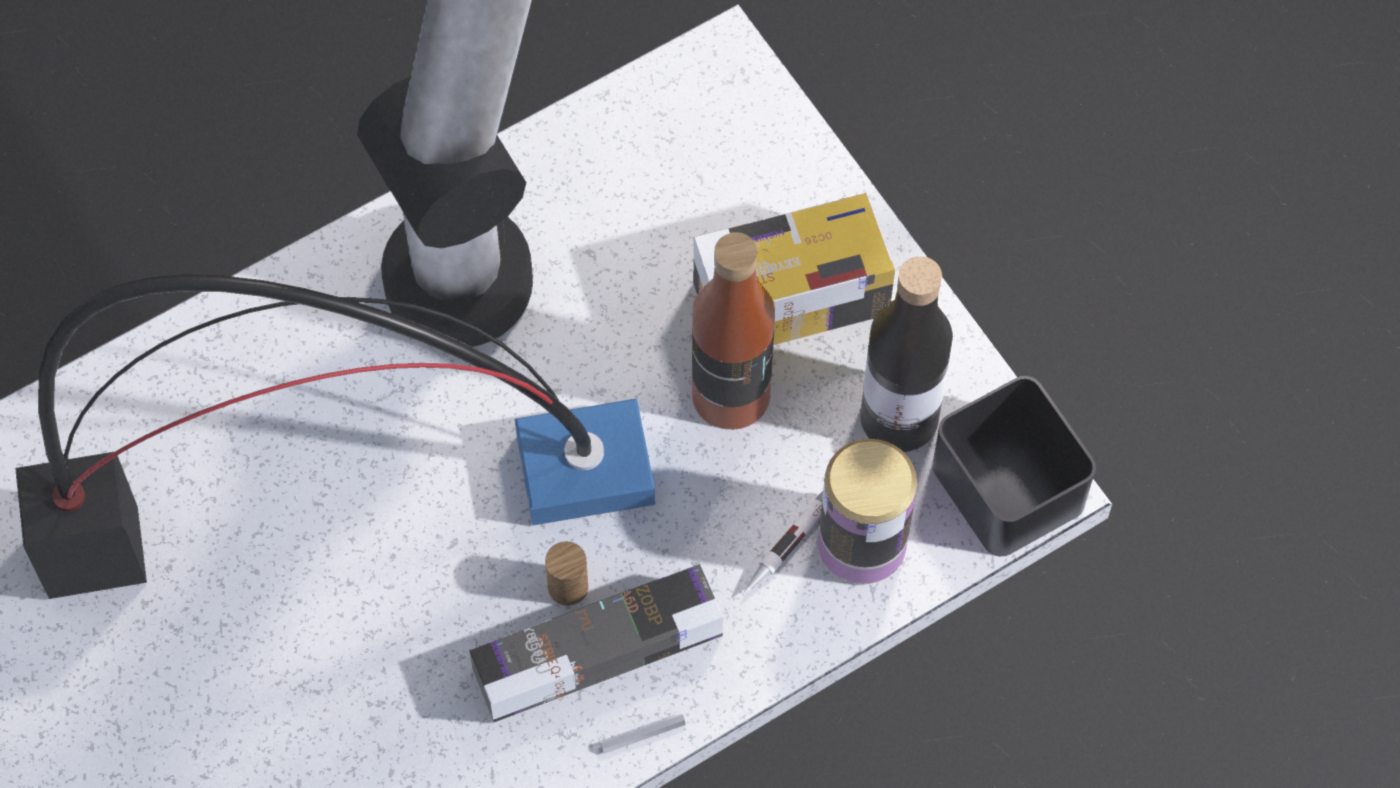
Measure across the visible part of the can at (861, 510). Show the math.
Actual size: about 6.5 cm
Edge pixels: (821, 506), (911, 516)
Size in the image = sqrt((911 - 821)^2 + (516 - 506)^2) = 91 px
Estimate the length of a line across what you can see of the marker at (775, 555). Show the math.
Actual size: about 9.1 cm
Edge pixels: (743, 594), (821, 503)
Size in the image = sqrt((821 - 743)^2 + (594 - 503)^2) = 120 px
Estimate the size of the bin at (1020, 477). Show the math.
Actual size: about 11.2 cm
Edge pixels: (970, 402), (1055, 528)
Size in the image = sqrt((1055 - 970)^2 + (528 - 402)^2) = 152 px
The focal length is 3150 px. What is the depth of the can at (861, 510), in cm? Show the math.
Depth = focal length * actual size / size in the image = 3150 * 6.5 / 91 = 225.0 cm
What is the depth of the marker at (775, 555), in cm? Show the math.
Depth = focal length * actual size / size in the image = 3150 * 9.1 / 120 = 238.9 cm
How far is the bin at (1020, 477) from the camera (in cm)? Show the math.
Depth = focal length * actual size / size in the image = 3150 * 11.2 / 152 = 232.1 cm
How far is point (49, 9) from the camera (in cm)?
336.7
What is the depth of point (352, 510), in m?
2.355
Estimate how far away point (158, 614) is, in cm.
231.8
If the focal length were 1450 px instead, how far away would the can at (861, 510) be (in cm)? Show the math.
Depth = focal length * actual size / size in the image = 1450 * 6.5 / 91 = 103.6 cm
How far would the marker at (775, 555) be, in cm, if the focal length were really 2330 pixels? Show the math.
Depth = focal length * actual size / size in the image = 2330 * 9.1 / 120 = 176.7 cm
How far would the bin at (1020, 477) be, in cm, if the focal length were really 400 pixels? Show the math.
Depth = focal length * actual size / size in the image = 400 * 11.2 / 152 = 29.5 cm
